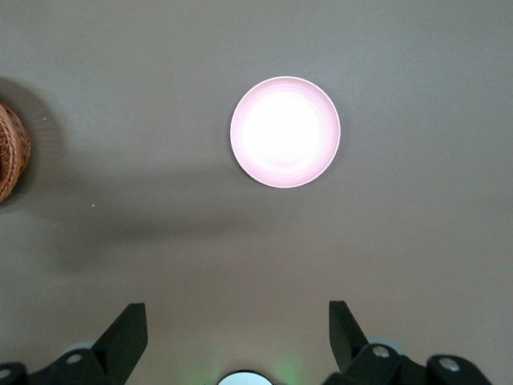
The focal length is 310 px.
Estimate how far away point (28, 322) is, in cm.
67.3
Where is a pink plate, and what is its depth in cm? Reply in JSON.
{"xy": [285, 123], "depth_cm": 56.2}
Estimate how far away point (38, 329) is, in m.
0.676
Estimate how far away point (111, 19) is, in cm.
54.1
